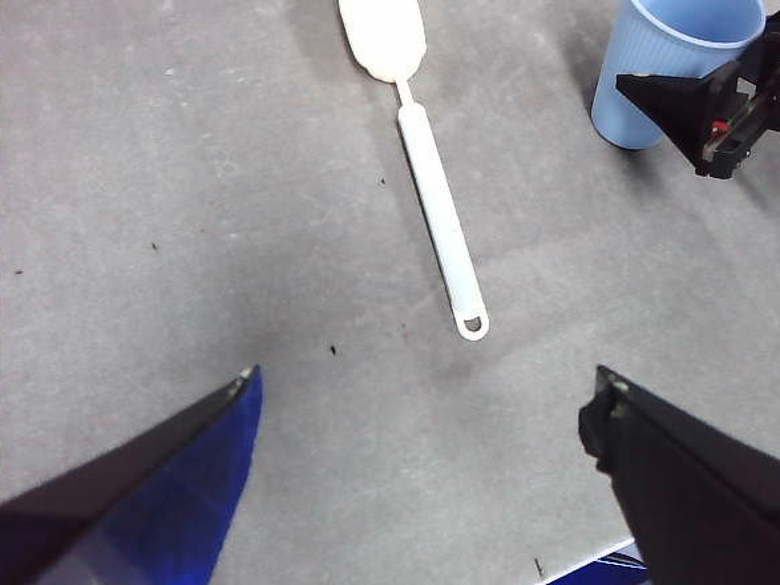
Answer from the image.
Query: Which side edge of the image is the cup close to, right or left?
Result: Right.
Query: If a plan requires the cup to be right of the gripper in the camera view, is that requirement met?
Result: Yes.
